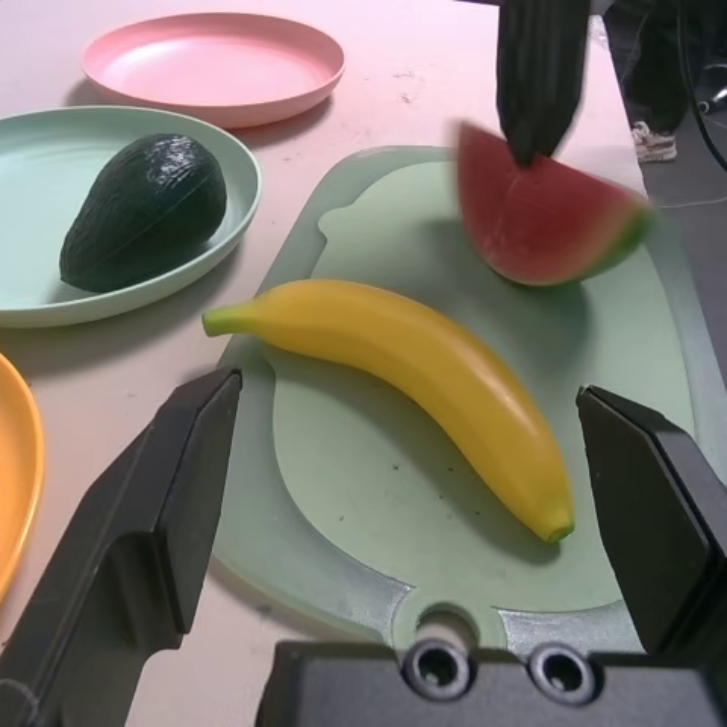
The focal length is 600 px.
[request] The banana is fixed in place; which horizontal direction should the watermelon wedge be shifted to reach it?
[reply] left
[request] With the gripper camera view in mind, would the watermelon wedge be wider than 100 millimeters? (Y/N)
[reply] N.
